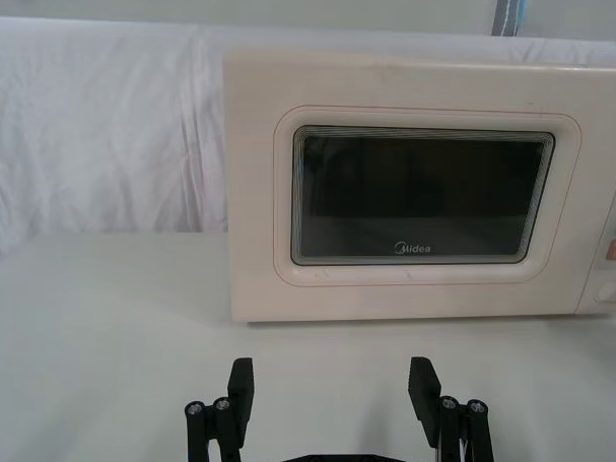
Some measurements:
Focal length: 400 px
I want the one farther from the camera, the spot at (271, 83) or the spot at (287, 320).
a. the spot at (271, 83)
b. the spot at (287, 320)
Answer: b.
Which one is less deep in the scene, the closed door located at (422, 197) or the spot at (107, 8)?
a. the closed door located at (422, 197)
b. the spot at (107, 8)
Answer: a.
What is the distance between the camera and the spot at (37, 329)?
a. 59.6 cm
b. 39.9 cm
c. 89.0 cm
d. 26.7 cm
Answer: b.
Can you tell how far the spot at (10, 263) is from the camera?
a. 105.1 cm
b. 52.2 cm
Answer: b.
